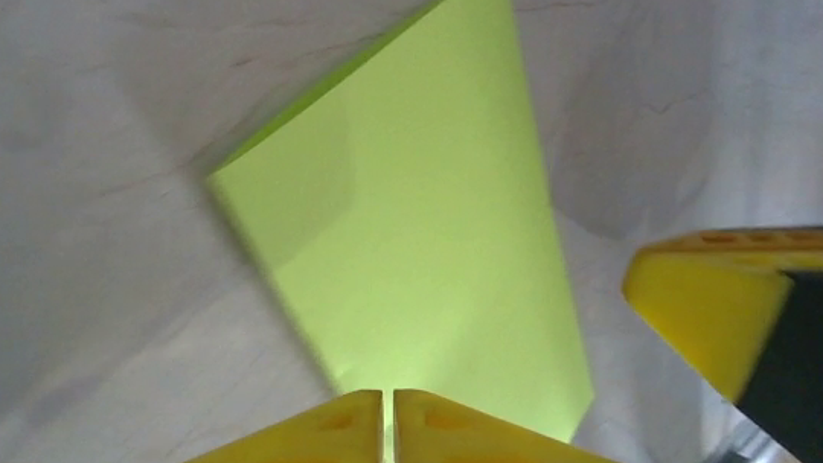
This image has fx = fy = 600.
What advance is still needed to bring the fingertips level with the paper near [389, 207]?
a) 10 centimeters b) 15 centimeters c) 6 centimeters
c
